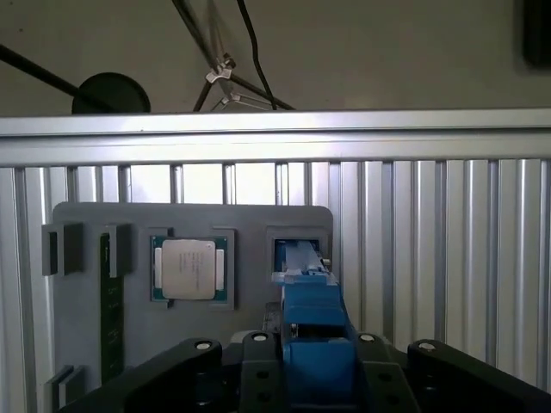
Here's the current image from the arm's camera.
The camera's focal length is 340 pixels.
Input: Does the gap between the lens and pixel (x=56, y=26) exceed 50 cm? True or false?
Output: true
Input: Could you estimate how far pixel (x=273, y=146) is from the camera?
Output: roughly 26.1 cm
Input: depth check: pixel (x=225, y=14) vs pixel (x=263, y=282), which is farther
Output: pixel (x=225, y=14)
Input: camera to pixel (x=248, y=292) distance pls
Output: roughly 24.6 cm
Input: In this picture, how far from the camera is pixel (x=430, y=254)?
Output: roughly 26.4 cm
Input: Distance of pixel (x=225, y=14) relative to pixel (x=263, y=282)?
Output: roughly 105.8 cm
